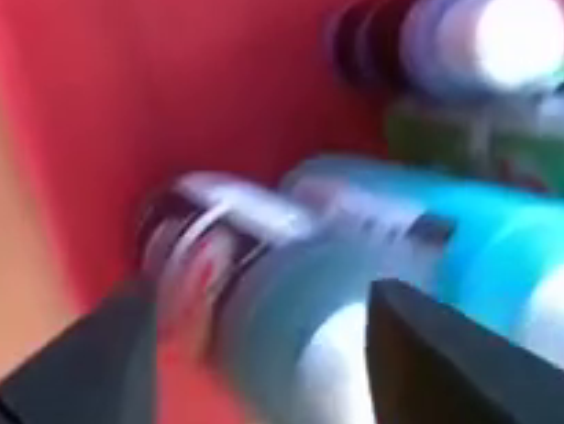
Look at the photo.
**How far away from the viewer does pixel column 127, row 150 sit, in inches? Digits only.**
12.2

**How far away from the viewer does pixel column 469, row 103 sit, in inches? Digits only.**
10.6

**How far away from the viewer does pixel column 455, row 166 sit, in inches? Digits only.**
11.3

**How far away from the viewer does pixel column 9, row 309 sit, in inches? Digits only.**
12.0

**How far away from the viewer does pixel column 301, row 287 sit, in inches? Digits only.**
7.5

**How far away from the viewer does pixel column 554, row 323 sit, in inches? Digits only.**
7.6

